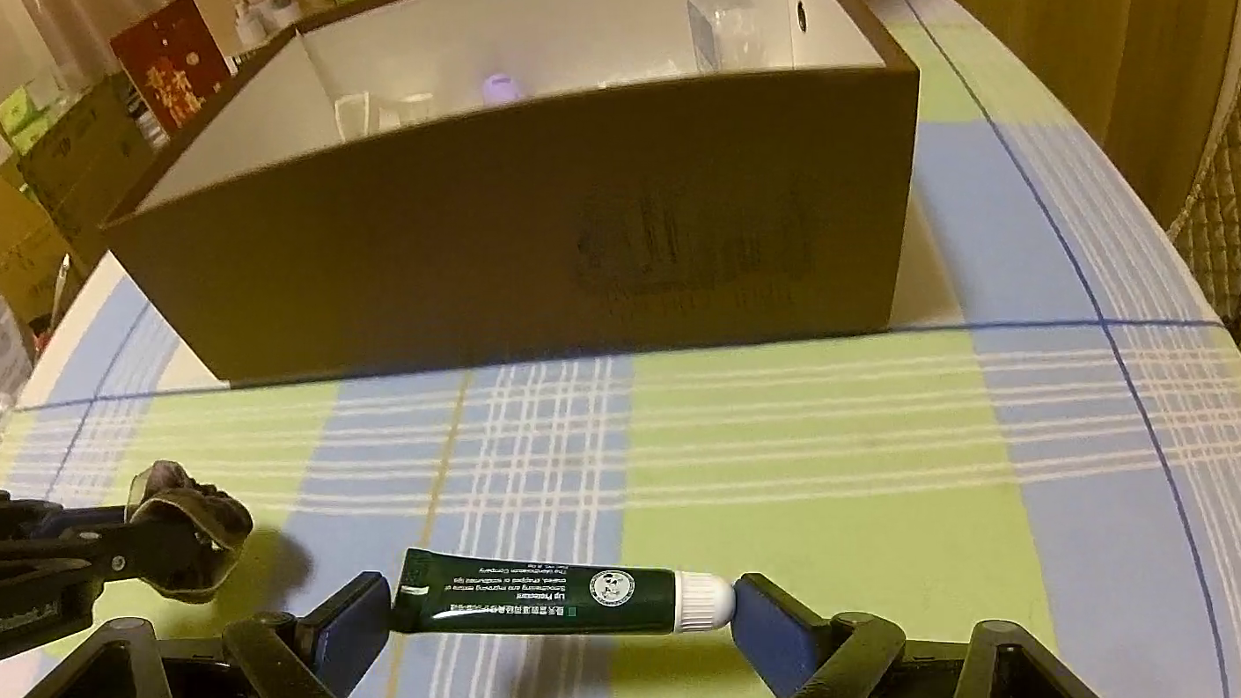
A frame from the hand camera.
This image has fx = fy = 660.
the white cap at pixel [702, 597] ↔ the tube at pixel [443, 593] distance: 0.05 meters
lens-to-tube distance: 0.13 meters
the tube end-to-end length: 0.07 meters
